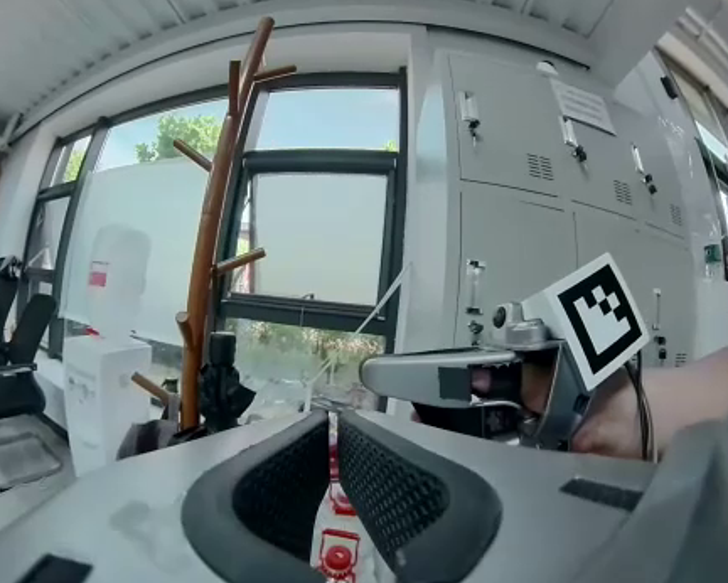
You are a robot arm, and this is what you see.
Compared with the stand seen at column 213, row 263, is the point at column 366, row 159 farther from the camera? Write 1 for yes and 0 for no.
1
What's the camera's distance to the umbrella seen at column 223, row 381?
0.32 meters.
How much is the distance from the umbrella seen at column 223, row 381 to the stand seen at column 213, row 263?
0.18 meters.
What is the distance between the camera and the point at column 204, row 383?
0.31 meters.
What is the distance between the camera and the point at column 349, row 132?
1.37 meters.
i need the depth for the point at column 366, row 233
1.34 meters.
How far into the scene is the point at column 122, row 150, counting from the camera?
1.38 meters.
